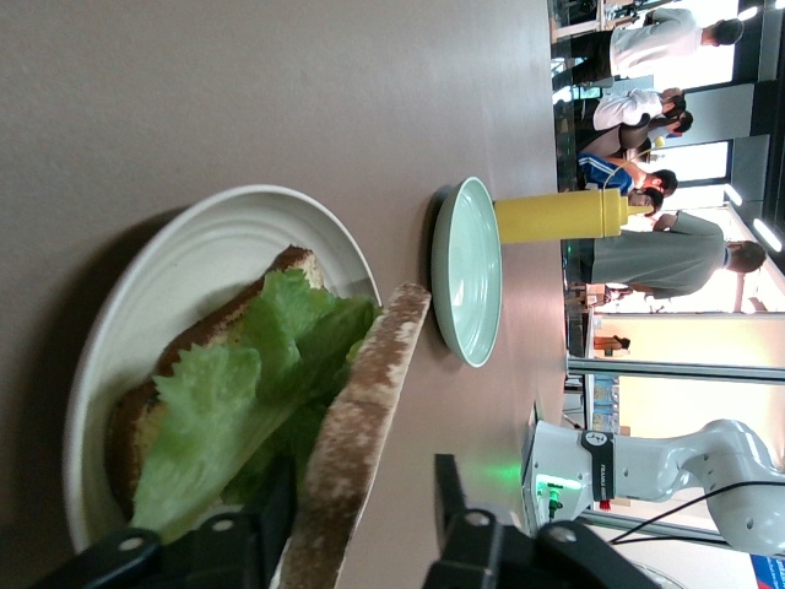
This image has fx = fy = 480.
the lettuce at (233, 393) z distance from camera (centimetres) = 16.6
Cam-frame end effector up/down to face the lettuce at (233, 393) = up
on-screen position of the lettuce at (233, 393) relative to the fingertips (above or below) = above
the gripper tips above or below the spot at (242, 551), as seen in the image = above
